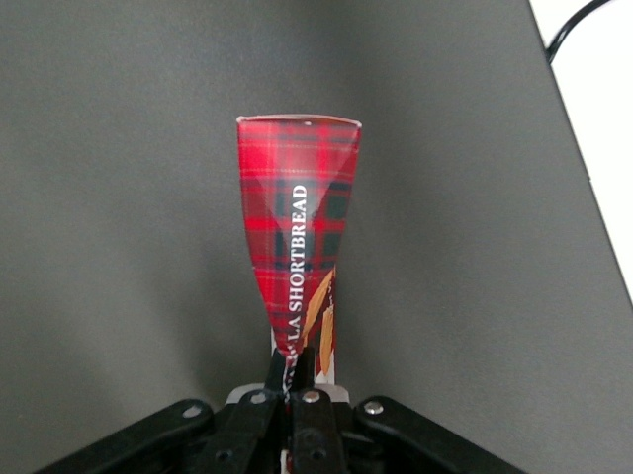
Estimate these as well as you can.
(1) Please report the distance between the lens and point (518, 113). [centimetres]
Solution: 24.6 cm.
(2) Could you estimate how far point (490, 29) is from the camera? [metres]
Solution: 0.237 m.
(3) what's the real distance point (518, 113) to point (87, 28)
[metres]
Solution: 0.263 m.
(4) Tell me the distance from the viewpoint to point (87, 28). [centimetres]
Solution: 21.4 cm.
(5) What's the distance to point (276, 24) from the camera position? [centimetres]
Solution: 22.4 cm.
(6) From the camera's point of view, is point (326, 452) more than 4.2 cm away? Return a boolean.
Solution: True
